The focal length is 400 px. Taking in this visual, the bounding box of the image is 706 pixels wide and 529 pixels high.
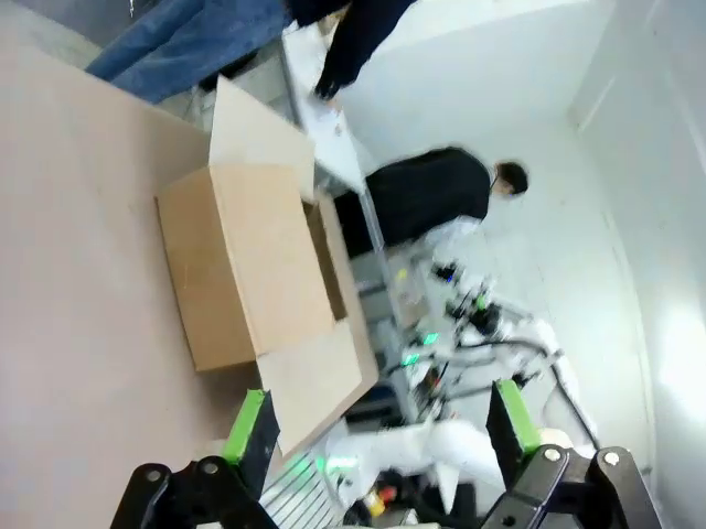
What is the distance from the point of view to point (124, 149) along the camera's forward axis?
456 millimetres

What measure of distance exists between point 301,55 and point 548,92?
7.443 feet

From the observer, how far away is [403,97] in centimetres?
235.0

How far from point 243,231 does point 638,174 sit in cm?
303.0

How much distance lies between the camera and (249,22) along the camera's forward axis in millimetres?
942

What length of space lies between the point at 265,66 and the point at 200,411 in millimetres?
2082

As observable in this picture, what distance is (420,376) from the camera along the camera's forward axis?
204.7 centimetres

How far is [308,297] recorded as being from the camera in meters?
0.570

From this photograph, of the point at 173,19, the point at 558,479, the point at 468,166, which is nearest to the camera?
the point at 558,479

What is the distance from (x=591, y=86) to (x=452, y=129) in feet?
4.017

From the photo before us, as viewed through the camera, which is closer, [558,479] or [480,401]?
[558,479]

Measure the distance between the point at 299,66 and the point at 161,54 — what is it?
501 millimetres

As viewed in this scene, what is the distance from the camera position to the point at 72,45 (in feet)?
3.746

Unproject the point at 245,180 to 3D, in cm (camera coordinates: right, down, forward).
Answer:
(-14.3, -12.1, 51.2)

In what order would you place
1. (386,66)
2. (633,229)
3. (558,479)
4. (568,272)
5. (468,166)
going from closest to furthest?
(558,479) < (468,166) < (386,66) < (633,229) < (568,272)

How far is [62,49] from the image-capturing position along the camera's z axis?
3.581 ft

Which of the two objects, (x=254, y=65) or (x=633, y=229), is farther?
(x=633, y=229)

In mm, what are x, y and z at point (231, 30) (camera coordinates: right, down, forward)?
(-344, -680, 955)

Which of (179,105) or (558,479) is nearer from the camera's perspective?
(558,479)

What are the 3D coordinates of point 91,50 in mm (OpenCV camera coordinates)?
(-1106, -932, 1245)

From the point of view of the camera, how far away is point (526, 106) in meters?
2.912

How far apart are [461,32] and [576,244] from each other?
7.486 feet

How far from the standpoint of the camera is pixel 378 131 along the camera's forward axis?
107.03 inches
